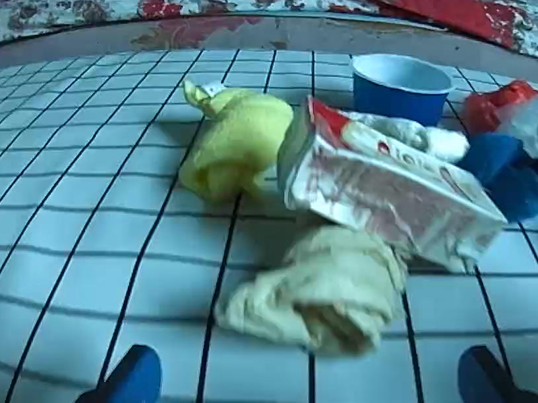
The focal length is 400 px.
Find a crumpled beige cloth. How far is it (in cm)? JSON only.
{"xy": [317, 299], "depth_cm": 14.1}
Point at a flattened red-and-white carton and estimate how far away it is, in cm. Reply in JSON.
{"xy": [383, 188], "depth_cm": 16.8}
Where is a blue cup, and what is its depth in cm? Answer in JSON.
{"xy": [399, 89], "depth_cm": 26.2}
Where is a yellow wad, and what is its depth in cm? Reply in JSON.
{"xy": [238, 141], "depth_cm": 22.4}
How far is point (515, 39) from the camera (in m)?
0.48
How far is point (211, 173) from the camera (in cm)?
22.9
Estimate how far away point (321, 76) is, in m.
0.40
